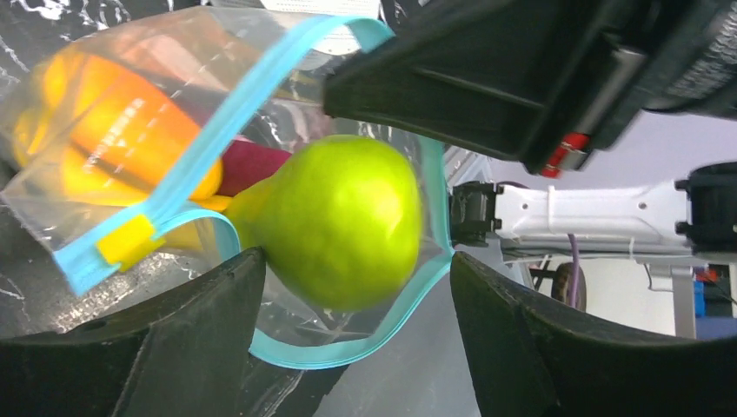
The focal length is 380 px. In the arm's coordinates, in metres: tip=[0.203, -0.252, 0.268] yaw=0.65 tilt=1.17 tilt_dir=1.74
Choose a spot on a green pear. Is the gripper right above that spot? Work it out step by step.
Green pear: pixel (344, 213)
Going straight down, the gripper lands at: (355, 256)
Gap right in the picture ≈ -0.018 m
Gap up in the picture ≈ 0.016 m
Picture right, in the arm's axes = (cos(yaw), sin(yaw)) = (cos(0.65), sin(0.65)) = (0.796, 0.605)
Picture up, in the arm's axes = (-sin(yaw), cos(yaw)) = (-0.605, 0.796)
Move = gap right × picture right + gap up × picture up = -0.018 × (0.796, 0.605) + 0.016 × (-0.605, 0.796) = (-0.024, 0.002) m
Target = tip + move = (0.203, -0.252) + (-0.024, 0.002) = (0.179, -0.250) m
Distance to move = √((-0.024)² + 0.002²) = 0.024 m
Lined up (within 0.02 m)? 0.024 ≥ 0.02, so no
